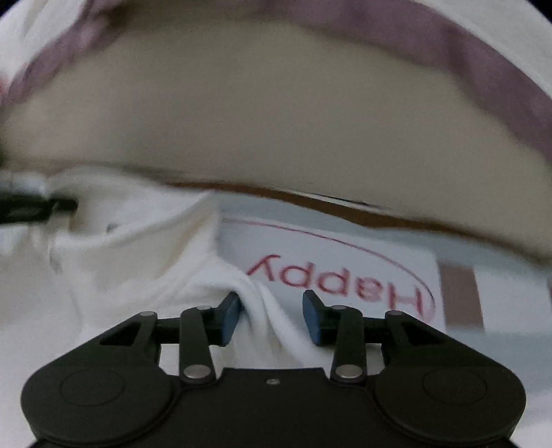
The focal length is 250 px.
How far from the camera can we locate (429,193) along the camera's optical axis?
20.9cm

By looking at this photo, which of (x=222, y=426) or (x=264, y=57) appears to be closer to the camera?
(x=222, y=426)

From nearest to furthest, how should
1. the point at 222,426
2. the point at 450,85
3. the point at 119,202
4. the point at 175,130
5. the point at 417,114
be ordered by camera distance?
the point at 222,426 → the point at 450,85 → the point at 417,114 → the point at 119,202 → the point at 175,130

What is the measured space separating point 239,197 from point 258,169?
39mm

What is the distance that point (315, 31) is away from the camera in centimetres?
13.5

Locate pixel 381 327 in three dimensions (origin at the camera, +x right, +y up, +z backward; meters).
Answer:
(0.040, -0.033, -0.083)

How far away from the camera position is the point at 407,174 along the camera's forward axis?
20.4 cm

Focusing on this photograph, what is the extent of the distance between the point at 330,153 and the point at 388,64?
0.095 metres

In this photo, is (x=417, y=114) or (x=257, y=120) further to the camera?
(x=257, y=120)

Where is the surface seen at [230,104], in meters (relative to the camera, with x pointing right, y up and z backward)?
(-0.036, 0.115, -0.201)

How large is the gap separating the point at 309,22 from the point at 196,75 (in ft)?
0.354

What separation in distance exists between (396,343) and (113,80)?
0.320 m

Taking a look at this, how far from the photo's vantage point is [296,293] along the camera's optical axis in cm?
19.5

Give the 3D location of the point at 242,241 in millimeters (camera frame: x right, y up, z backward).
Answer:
(-26, -5, -232)

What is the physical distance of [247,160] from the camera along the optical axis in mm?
244

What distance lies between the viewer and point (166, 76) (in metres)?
0.190

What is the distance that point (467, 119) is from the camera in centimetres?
14.3

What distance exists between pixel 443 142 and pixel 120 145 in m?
0.350

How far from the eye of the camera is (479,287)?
18.5 centimetres

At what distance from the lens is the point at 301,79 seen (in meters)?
0.169

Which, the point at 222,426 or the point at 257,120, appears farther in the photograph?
the point at 257,120

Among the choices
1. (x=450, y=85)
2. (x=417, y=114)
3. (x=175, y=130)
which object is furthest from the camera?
(x=175, y=130)

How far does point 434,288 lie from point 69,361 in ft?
0.804
